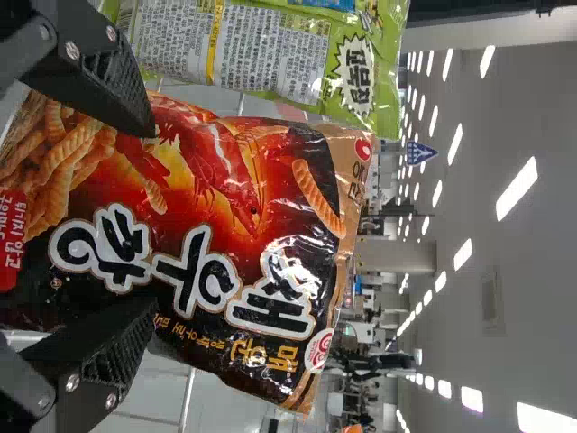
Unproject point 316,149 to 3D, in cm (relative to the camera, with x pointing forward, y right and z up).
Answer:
(19.5, 1.3, 3.6)

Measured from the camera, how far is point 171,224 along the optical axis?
177 mm

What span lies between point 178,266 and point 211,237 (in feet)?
0.07

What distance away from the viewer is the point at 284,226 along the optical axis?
0.18 metres

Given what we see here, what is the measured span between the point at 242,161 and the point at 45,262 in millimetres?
107

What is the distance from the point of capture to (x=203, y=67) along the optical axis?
0.24 metres

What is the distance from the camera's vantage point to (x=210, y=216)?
0.18 m

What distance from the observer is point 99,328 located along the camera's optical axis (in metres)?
0.13

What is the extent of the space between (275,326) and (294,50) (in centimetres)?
18.1

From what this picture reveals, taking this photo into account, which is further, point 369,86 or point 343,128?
point 369,86

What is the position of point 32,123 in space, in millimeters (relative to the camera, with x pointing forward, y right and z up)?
(197, -146, 51)

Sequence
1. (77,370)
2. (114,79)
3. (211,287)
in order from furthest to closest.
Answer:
(211,287), (114,79), (77,370)

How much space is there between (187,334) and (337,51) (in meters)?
0.21

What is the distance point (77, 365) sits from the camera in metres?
0.10

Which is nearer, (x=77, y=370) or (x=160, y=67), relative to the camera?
(x=77, y=370)

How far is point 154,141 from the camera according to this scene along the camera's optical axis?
185mm

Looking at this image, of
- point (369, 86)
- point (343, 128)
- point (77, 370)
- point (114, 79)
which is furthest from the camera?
point (369, 86)

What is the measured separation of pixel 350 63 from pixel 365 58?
0.047 ft

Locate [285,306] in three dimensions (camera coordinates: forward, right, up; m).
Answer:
(0.175, -0.004, -0.045)

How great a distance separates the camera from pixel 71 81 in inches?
4.48

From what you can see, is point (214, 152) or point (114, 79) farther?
point (214, 152)

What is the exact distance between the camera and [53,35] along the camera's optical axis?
92mm

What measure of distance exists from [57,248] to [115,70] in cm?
9.6
